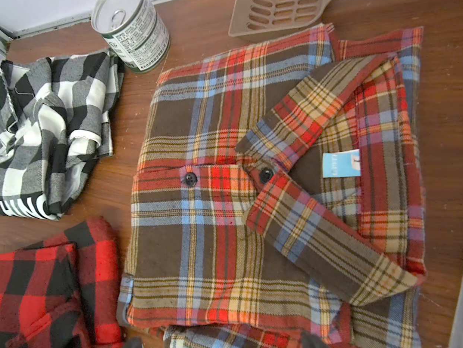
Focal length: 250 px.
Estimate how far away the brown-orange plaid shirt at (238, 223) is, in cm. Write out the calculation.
Actual size ≈ 24.4 cm
Endpoints: (131, 221), (423, 229)
Size in the image = √((423 − 131)² + (229 − 221)²) = 292 px
Depth = focal length × actual size ÷ size in the image = 250 × 24.4 ÷ 292 = 20.9 cm
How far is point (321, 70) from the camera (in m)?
0.226
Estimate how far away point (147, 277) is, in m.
0.237
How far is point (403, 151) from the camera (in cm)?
19.5
